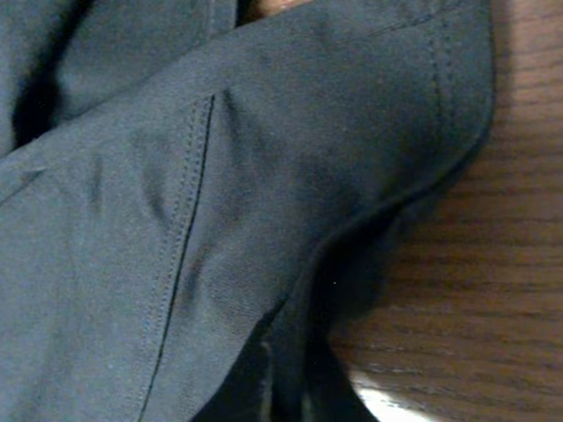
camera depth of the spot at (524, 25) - 79 millimeters
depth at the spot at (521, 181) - 81 millimeters
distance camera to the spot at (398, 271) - 93 millimeters
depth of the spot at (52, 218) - 142 millimeters
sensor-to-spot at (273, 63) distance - 100 millimeters
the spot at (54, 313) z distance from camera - 146 millimeters
